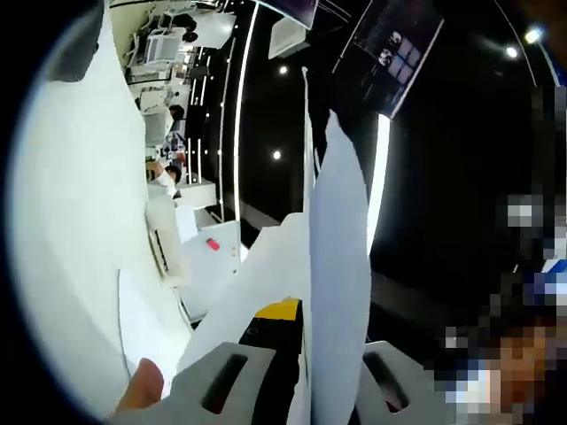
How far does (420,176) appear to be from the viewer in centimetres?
163.2

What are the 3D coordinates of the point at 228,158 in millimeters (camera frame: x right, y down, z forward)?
(-1914, -1465, 4581)

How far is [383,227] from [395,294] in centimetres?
95.6

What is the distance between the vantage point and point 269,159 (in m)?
3.417

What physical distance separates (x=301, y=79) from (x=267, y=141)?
136.4 cm

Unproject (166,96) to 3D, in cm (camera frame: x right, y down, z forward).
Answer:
(-406.8, -358.2, 370.5)

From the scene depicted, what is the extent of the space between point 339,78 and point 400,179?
1.678m

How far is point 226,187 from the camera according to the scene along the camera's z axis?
490.0 centimetres

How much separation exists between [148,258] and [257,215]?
11.862 feet

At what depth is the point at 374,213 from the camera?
185.1 cm

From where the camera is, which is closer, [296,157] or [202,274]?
[202,274]

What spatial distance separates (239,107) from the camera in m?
3.629

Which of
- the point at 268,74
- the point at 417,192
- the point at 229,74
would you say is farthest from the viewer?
the point at 229,74

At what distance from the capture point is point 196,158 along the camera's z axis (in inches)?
237.02

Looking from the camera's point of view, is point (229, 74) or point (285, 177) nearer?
point (285, 177)

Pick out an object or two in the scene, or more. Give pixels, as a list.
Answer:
- larger curved white sheet (80, 221)

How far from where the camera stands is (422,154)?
155.4cm

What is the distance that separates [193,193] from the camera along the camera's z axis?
16.687 feet
